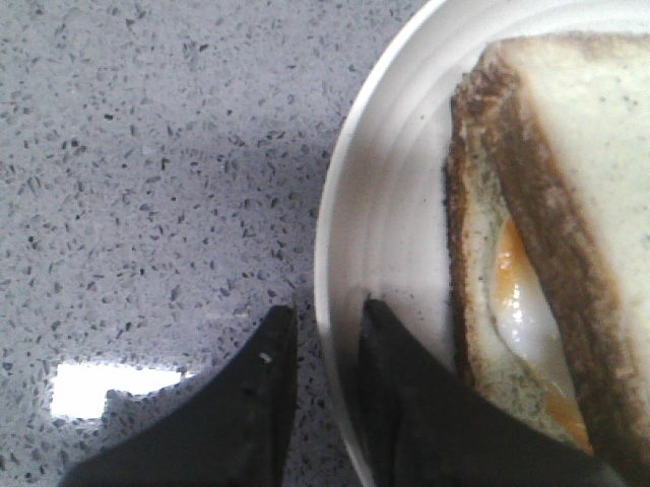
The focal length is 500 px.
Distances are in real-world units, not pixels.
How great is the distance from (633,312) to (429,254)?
2.17 inches

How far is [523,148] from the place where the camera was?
0.112 metres

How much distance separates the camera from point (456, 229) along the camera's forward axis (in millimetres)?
133

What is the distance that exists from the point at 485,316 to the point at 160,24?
4.84 inches

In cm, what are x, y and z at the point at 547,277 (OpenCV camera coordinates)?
(5.1, 1.3, 11.5)

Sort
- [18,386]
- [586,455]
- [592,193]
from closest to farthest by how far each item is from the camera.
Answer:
[586,455] → [592,193] → [18,386]

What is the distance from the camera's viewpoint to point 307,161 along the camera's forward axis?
0.145m

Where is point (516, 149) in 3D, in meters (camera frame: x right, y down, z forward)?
(0.044, -0.016, 0.115)

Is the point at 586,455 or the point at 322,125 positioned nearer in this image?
the point at 586,455

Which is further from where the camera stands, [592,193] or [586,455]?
[592,193]

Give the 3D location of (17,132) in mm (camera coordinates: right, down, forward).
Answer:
(-86, -25, 141)

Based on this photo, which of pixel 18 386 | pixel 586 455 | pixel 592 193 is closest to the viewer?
pixel 586 455

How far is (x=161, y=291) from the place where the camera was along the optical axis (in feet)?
0.448

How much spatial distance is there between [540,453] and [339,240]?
7.1 centimetres

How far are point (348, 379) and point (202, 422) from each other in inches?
2.04

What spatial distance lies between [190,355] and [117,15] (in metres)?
0.101

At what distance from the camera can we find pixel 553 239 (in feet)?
0.359

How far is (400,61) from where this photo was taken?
126 millimetres

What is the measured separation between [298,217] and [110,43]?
0.075 meters

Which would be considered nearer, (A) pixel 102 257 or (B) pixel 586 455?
(B) pixel 586 455

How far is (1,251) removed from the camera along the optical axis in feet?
0.445

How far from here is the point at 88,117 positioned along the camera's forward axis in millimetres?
143

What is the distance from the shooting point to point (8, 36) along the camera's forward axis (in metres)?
0.145
